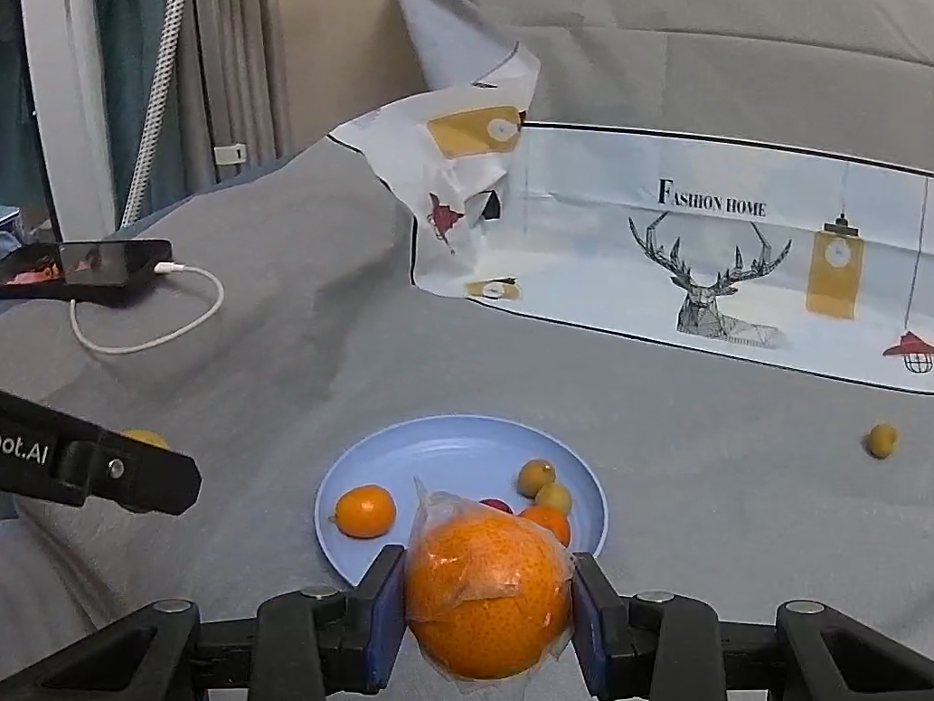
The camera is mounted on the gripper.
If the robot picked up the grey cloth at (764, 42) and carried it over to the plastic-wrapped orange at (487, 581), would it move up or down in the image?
down
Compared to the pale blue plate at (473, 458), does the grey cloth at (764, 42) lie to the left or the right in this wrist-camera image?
right
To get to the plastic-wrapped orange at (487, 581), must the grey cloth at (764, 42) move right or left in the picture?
left
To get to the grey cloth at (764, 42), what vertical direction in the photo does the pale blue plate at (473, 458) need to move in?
up
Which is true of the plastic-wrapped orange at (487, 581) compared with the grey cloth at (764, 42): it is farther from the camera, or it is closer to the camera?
closer
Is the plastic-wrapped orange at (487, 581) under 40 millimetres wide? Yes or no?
yes
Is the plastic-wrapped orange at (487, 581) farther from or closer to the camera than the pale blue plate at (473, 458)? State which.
closer
